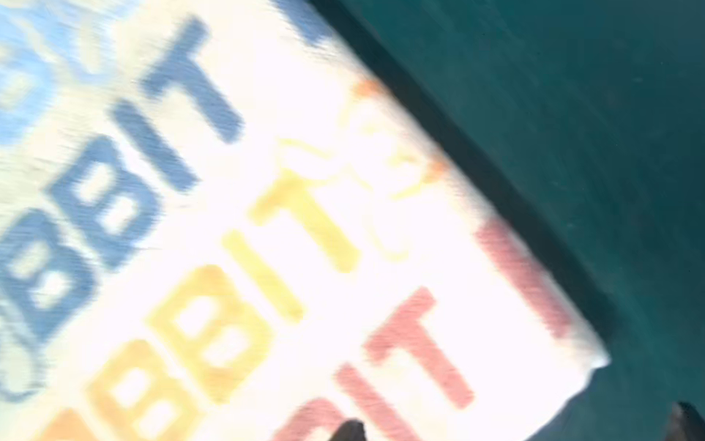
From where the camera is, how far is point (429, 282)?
179 mm

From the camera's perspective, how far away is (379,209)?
0.182 metres

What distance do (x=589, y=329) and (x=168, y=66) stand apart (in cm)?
17.9

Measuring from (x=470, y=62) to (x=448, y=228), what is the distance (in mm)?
57

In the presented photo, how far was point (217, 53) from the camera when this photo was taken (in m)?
0.197

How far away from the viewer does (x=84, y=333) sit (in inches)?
9.06

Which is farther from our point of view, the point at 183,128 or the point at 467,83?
the point at 183,128

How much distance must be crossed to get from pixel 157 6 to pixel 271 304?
0.367 feet

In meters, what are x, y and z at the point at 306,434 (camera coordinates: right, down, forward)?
(-0.013, 0.073, 0.204)

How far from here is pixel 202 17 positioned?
19.8 cm

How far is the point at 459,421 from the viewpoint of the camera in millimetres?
182

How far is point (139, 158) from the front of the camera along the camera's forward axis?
0.214m

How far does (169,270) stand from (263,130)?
62 millimetres

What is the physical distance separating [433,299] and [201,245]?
0.291 ft

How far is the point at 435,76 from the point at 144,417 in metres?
0.164

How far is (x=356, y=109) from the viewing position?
18.1 cm

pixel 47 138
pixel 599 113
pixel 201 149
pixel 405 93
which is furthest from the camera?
pixel 47 138

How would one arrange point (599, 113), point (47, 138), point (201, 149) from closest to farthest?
point (599, 113) < point (201, 149) < point (47, 138)

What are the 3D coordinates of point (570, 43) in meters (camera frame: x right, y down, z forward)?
(0.077, -0.059, 0.157)

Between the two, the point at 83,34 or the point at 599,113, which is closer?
the point at 599,113

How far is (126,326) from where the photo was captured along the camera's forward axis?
0.223 meters

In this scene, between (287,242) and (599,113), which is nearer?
(599,113)

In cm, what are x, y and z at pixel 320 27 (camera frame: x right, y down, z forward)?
(-1.0, -6.6, 18.3)
